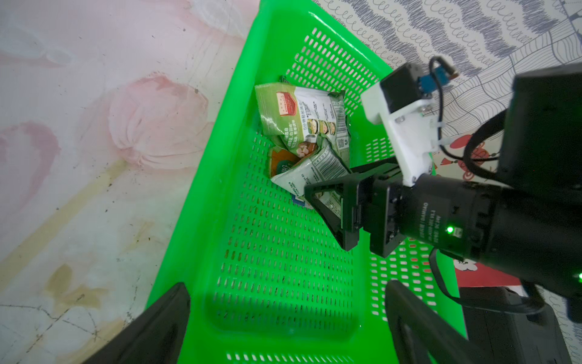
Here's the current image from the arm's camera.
* **the packet at (302, 114) vs the green basket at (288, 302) closer to fingers:** green basket
